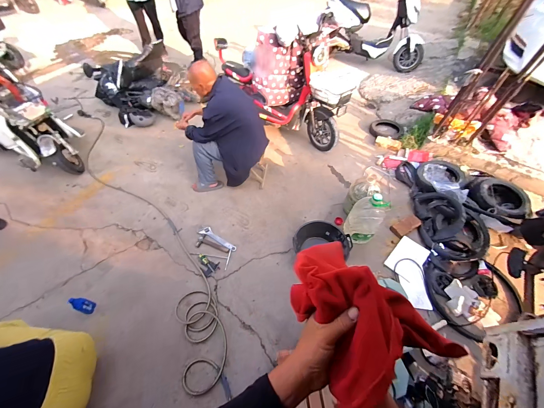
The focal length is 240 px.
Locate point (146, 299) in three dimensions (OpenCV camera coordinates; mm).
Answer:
(-774, 588, 1482)

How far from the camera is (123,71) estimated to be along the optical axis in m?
2.222

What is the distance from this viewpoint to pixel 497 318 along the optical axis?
4.833 ft

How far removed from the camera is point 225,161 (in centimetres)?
180.2

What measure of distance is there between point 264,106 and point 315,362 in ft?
7.167

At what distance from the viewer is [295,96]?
2171mm

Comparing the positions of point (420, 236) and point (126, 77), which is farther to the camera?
point (126, 77)

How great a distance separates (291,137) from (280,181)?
0.538 meters

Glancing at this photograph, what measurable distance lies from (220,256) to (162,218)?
0.571 m

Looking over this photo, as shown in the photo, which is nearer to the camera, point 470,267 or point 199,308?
point 199,308

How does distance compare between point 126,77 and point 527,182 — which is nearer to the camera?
point 527,182

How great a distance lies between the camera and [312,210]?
1886 mm

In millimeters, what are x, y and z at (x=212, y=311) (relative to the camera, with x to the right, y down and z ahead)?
(-353, 636, 1419)

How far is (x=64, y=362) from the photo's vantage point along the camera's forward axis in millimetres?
1004

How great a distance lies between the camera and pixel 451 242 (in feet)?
5.546

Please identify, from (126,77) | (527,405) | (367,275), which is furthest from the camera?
(126,77)

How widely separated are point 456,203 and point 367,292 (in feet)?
6.102

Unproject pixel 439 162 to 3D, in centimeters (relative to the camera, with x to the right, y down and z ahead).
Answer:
(137.3, -34.3, 197.5)

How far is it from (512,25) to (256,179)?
1826mm

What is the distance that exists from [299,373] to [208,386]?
1164 mm

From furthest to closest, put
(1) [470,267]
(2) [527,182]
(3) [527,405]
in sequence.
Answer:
(2) [527,182] > (1) [470,267] > (3) [527,405]

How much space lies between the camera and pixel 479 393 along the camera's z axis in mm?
1238

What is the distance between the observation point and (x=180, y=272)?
157.8 centimetres
